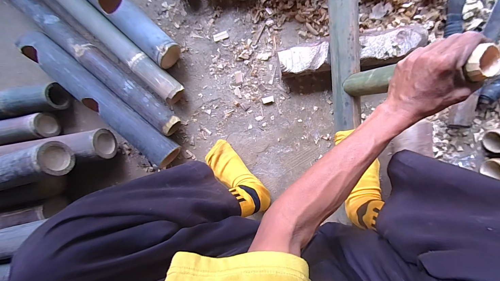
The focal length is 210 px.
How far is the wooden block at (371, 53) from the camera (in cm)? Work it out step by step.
Opposite edges: (280, 64), (428, 40)
True span ≈ 34.8 cm
Span in pixels = √((428 - 280)² + (64 - 40)²) = 150 px
Distance = focal length · true span / span in pixels = 210 · 34.8 / 150 = 48.7 cm
